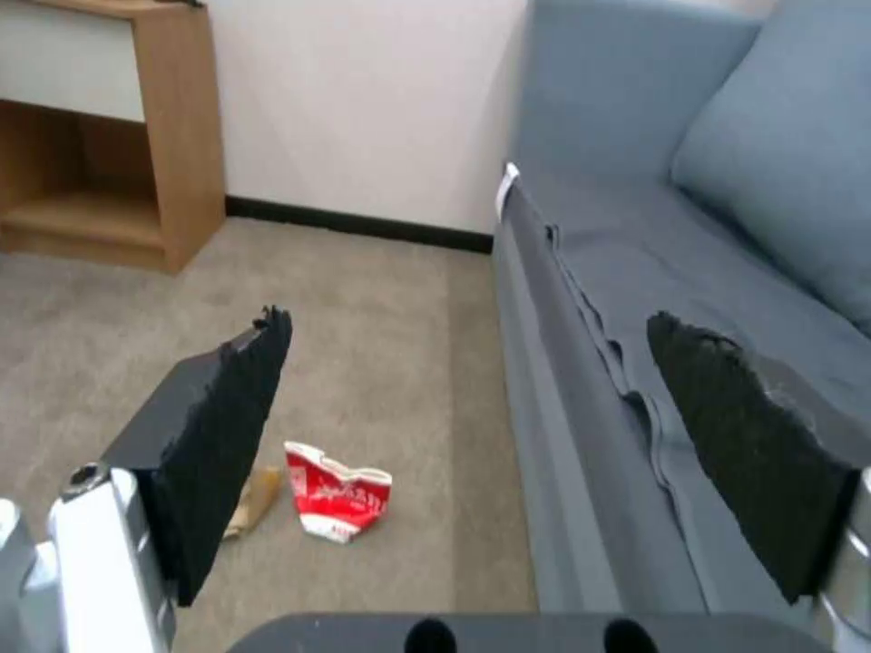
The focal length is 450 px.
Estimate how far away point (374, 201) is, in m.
1.35
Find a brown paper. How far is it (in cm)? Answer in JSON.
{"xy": [254, 498], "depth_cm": 65.7}
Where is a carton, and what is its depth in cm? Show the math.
Location: (336, 491)
Endpoints: (291, 483), (382, 514)
Span in the image = sqrt((382 - 291)^2 + (514 - 483)^2) = 96 px
Actual span: about 14.6 cm
Depth = focal length * actual span / span in the image = 450 * 14.6 / 96 = 68.4 cm
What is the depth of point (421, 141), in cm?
128.0
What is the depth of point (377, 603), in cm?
60.4
